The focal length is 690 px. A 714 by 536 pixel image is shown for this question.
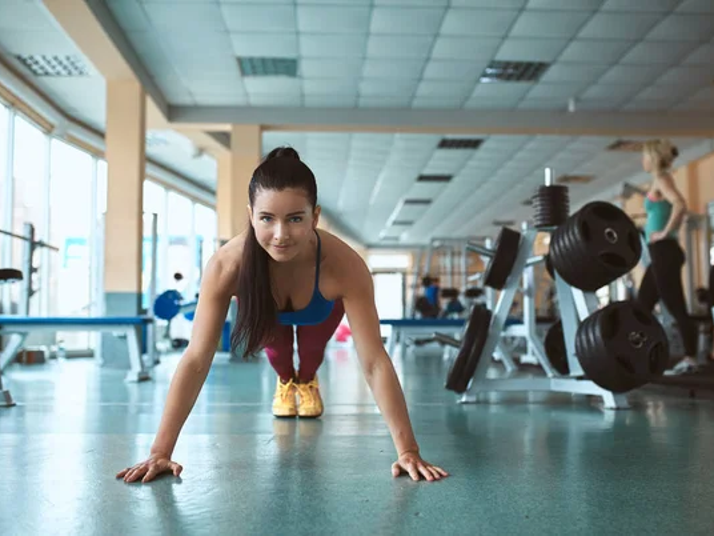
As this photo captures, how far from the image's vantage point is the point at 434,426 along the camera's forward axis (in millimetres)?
2293

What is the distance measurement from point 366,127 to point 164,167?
354 cm

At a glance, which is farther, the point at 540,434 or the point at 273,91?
the point at 273,91

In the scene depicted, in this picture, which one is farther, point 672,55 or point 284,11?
point 672,55

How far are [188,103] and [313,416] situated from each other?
17.3ft

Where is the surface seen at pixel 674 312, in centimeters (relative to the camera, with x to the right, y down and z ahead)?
(170, 24, 370)

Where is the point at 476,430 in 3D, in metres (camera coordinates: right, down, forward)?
(0.38, 0.52, 2.21)

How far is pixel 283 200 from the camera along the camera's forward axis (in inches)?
54.5

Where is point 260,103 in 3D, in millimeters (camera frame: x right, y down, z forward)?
(-979, -1667, 6983)

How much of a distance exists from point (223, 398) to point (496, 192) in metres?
8.70

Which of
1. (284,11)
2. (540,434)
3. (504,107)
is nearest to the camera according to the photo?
(540,434)

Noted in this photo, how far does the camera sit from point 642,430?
221 centimetres

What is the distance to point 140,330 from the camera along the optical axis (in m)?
4.52

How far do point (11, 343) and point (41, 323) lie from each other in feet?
1.64

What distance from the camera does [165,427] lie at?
4.82 feet

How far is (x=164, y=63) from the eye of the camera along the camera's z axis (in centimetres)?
581

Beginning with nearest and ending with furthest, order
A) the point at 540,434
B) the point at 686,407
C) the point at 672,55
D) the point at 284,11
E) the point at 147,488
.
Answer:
1. the point at 147,488
2. the point at 540,434
3. the point at 686,407
4. the point at 284,11
5. the point at 672,55

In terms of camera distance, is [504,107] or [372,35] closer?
[372,35]

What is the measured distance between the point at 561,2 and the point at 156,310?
3.42m

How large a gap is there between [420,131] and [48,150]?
12.5 ft

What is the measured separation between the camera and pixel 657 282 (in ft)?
12.2

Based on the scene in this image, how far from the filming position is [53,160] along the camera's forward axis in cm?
707

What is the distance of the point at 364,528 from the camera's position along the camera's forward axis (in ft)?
3.71
